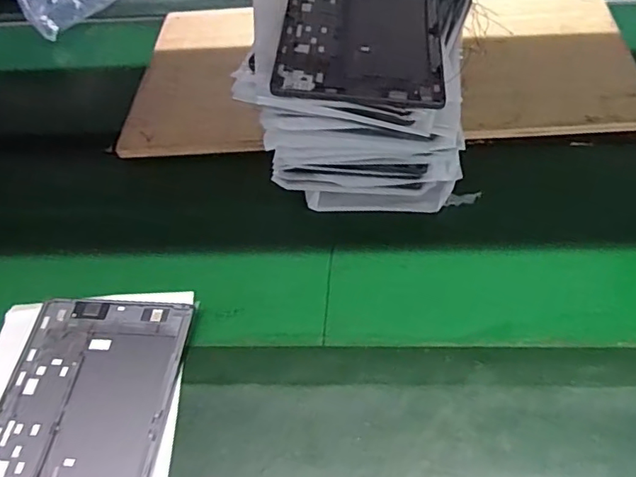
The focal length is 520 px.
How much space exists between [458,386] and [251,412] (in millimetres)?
198

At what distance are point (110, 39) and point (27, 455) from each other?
100.1 cm

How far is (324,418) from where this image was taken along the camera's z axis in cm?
48.3

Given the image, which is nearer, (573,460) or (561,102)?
(573,460)

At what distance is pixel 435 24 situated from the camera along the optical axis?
586 millimetres

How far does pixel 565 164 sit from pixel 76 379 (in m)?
0.621

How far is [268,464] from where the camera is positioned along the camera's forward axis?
1.527 ft

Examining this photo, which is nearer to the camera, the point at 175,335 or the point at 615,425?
the point at 615,425

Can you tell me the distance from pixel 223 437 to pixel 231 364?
7.4 centimetres

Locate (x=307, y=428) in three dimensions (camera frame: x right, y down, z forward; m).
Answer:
(-0.009, 0.178, 0.480)

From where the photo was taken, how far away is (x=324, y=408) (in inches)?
19.27

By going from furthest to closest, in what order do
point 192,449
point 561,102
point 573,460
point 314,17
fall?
point 561,102
point 314,17
point 192,449
point 573,460

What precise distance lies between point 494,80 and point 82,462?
0.653 meters

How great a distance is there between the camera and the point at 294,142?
56.7cm

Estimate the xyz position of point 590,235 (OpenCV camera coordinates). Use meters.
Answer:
(0.368, -0.004, 0.677)

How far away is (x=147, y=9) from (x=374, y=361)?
84.6 centimetres

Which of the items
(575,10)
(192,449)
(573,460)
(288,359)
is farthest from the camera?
(575,10)

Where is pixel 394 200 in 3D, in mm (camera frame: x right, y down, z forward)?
(94, -44, 633)

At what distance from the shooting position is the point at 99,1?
3.380 ft

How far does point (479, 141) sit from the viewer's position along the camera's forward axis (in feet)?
2.228

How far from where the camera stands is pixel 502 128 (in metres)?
0.679

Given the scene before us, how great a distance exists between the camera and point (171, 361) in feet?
1.721

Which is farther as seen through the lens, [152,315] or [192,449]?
[152,315]
